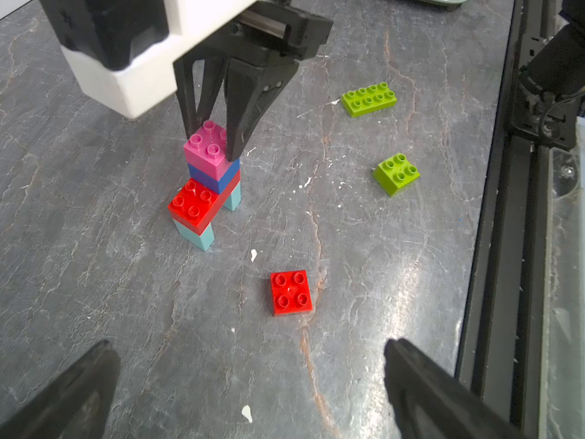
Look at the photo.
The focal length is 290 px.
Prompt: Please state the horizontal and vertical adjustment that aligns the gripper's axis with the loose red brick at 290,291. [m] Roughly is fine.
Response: In the end effector's frame, pointing the fingers straight at the loose red brick at 290,291 calls for a shift of 0.03 metres to the right and 0.09 metres down.

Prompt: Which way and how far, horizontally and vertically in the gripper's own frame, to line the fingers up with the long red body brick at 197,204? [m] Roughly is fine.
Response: The in-plane displacement from the gripper axis to the long red body brick at 197,204 amounts to 0.04 metres to the left and 0.03 metres down.

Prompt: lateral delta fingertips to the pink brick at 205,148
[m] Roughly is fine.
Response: For the pink brick at 205,148: 0.03 metres to the left.

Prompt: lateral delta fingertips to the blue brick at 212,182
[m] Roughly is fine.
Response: For the blue brick at 212,182: 0.03 metres to the left.

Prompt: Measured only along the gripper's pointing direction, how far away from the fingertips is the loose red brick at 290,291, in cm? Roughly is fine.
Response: 12 centimetres in the pointing direction.

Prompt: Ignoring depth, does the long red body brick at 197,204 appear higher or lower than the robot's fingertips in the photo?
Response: In the photo, the long red body brick at 197,204 appears higher than the robot's fingertips.

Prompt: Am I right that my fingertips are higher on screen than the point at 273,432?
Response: Yes.

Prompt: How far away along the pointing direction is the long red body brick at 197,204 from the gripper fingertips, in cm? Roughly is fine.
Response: Something like 14 centimetres.

